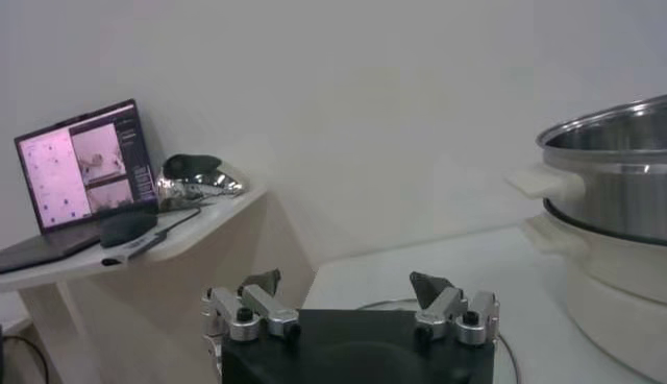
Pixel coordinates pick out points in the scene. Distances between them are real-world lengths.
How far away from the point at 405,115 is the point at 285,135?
26.1 centimetres

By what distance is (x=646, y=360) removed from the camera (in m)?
0.30

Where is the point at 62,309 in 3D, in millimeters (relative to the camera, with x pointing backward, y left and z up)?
(-764, 616, -260)

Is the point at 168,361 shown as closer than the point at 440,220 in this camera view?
No

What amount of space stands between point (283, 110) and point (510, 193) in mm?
507

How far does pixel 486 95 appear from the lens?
0.67m

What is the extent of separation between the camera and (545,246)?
0.34 metres

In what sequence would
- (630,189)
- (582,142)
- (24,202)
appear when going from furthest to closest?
(24,202), (582,142), (630,189)

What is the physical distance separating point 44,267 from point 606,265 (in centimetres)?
74.2

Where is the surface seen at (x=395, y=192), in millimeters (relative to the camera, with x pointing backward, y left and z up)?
(-745, -131, 2)

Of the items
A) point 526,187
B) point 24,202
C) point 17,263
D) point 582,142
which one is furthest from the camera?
point 24,202

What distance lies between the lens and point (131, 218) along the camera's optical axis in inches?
22.31

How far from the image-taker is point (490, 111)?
0.68 metres

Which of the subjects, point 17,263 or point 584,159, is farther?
point 17,263

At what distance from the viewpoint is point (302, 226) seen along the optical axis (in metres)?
0.80

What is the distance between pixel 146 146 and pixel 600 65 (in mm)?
941

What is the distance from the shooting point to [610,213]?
11.24 inches

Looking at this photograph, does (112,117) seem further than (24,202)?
No

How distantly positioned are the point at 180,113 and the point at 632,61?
902mm

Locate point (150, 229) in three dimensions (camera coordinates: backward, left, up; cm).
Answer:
(-58.9, 31.9, -6.1)

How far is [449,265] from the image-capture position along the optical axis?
63.1cm

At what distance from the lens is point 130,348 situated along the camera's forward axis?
3.191 feet

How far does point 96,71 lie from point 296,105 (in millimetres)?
482
